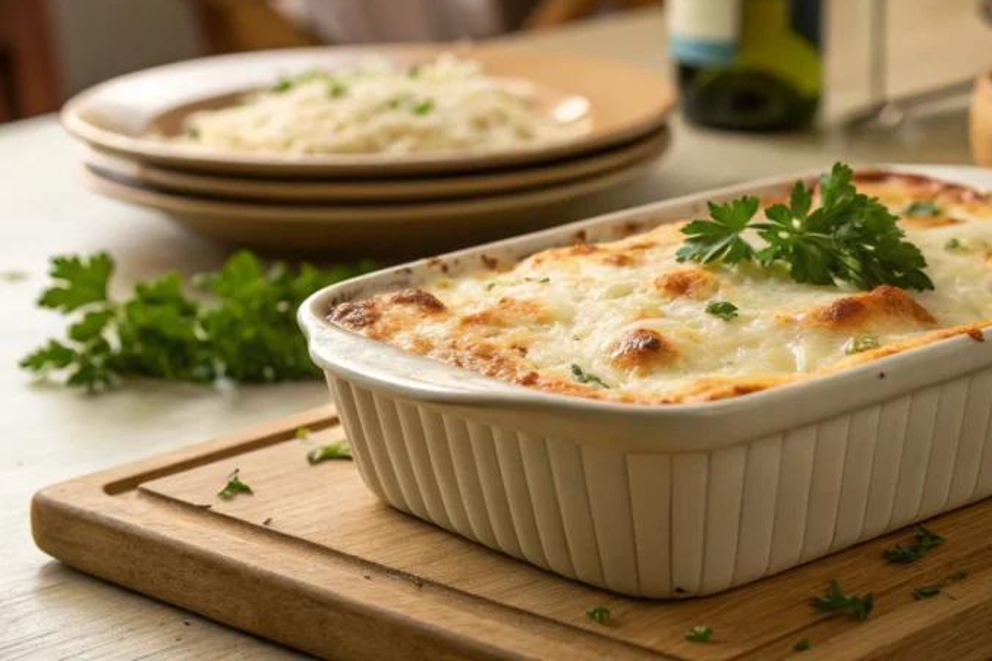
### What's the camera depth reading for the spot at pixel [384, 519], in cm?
around 78.5 centimeters

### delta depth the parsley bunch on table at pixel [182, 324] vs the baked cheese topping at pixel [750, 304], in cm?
around 12.3 centimeters

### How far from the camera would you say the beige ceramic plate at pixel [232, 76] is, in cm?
around 116.9 centimeters

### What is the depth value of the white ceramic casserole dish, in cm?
around 71.9 centimeters

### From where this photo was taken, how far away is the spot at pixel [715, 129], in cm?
around 126.4 centimeters

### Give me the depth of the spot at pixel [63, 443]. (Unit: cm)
around 87.2 centimeters

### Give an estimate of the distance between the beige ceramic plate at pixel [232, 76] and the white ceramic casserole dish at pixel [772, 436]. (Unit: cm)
around 52.4 centimeters

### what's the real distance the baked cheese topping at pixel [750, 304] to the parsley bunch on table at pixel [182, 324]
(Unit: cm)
around 23.3 centimeters

